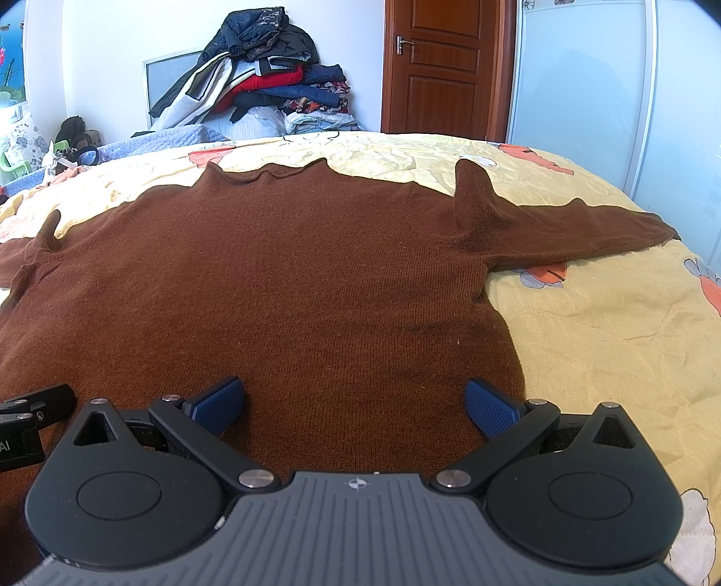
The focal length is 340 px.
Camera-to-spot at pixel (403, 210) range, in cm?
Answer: approx. 28.2 centimetres
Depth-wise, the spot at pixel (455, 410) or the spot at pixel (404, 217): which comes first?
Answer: the spot at pixel (455, 410)
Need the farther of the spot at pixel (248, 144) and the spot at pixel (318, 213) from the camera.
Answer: the spot at pixel (248, 144)
